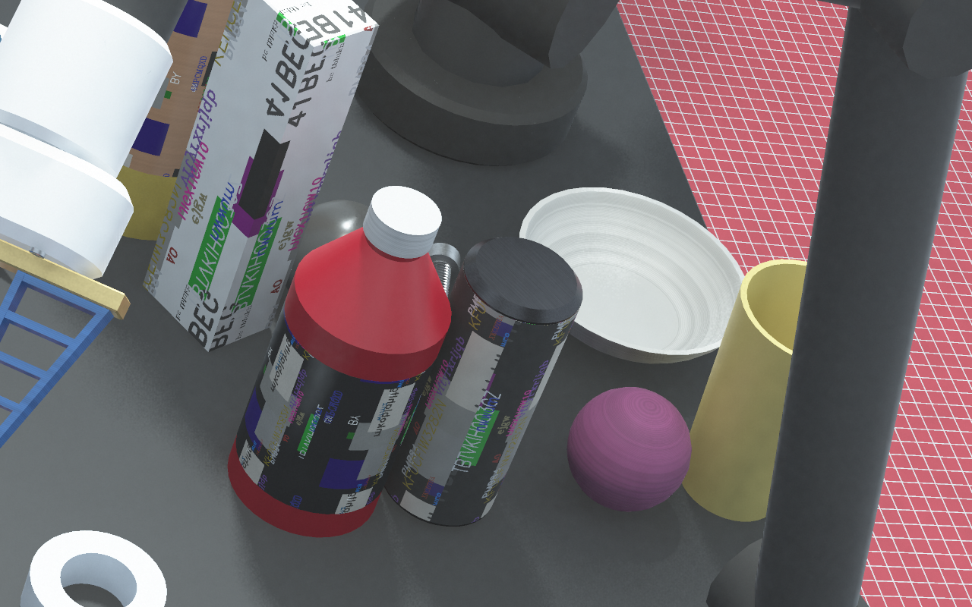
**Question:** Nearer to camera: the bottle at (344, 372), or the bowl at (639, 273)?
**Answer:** bottle

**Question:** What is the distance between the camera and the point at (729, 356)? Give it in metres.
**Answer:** 1.40

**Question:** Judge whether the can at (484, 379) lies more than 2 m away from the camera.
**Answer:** no

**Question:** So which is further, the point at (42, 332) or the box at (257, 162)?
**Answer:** box at (257, 162)

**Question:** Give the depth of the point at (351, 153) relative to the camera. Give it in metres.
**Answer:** 1.56

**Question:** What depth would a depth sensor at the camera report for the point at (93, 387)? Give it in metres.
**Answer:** 1.38

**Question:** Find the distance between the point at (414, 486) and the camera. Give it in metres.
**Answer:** 1.37

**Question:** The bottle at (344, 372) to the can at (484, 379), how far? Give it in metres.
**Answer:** 0.07

